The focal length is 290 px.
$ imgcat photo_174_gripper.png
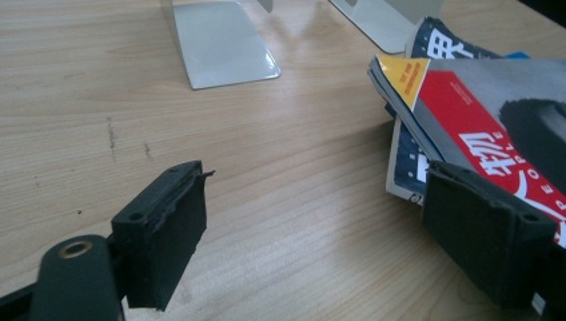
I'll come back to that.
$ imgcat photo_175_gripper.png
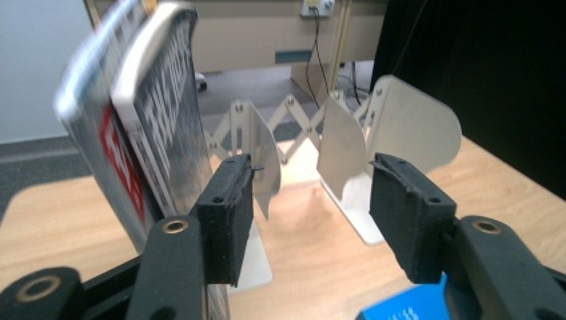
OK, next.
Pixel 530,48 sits 42.2 in from the camera.
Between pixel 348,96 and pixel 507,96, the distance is 39.5 in.
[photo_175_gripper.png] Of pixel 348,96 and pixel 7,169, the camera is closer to pixel 7,169.
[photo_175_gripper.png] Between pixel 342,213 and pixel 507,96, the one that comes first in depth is pixel 342,213.
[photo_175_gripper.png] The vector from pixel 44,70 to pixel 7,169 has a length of 19.5 in.
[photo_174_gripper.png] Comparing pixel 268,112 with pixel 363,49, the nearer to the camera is pixel 268,112.
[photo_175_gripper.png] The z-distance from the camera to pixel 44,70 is 48.3 in.
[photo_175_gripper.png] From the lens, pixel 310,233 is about 15.3 in away.
